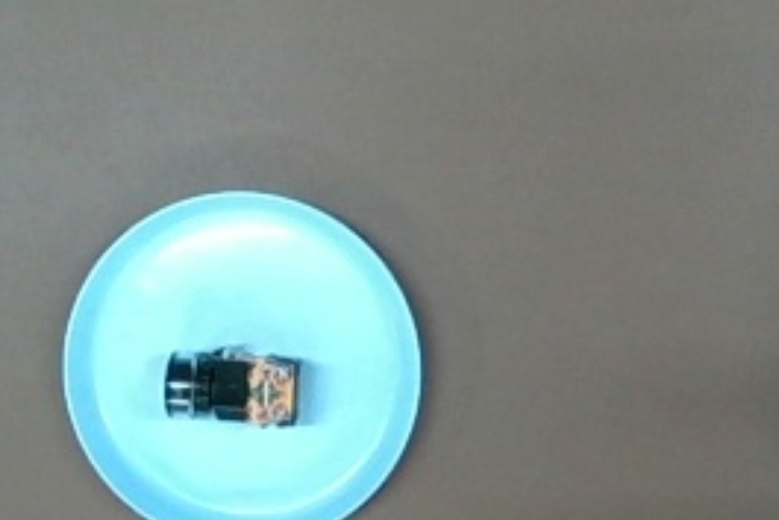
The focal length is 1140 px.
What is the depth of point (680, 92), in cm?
59.4
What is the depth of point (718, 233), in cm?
60.3
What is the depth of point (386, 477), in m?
0.62
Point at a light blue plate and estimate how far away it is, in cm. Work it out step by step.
Position in the image: (260, 274)
Opposite edges: (66, 370), (418, 370)
Span in pixels = 418 − 66 = 352 px
Actual span ≈ 18.3 cm
Distance from the camera = focal length × actual span ÷ span in pixels = 1140 × 18.3 ÷ 352 = 59.3 cm
